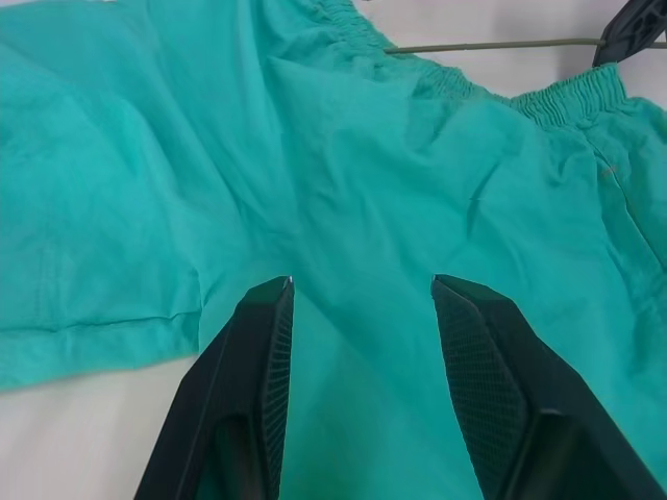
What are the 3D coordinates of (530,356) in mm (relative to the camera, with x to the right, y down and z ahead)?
(32, 17, 66)

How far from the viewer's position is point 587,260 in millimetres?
206

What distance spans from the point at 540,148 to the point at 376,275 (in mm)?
126

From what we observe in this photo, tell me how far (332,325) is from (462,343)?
92mm

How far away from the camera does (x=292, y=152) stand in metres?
0.20

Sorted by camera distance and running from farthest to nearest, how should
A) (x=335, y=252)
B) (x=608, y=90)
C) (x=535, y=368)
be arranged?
(x=608, y=90) → (x=335, y=252) → (x=535, y=368)

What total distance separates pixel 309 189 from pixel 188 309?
7.8 centimetres

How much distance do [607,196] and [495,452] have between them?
0.21 m

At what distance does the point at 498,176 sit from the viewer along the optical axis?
0.21 m

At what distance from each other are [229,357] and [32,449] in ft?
0.43

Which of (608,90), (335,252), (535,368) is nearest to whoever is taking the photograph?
(535,368)

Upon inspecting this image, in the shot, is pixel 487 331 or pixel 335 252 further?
pixel 335 252

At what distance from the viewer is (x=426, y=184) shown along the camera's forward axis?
20.2 centimetres

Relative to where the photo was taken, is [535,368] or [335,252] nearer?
[535,368]

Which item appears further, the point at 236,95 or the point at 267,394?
the point at 236,95

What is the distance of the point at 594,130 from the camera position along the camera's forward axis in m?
0.25

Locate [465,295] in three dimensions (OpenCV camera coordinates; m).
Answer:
(0.027, 0.009, 0.084)

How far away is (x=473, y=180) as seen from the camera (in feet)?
0.69

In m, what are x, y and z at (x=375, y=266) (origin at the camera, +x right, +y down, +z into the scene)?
(0.019, 0.006, 0.185)

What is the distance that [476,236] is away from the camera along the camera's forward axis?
20.2 cm

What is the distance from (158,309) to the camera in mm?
171

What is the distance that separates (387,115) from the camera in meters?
0.21

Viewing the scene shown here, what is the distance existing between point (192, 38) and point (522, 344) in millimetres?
254
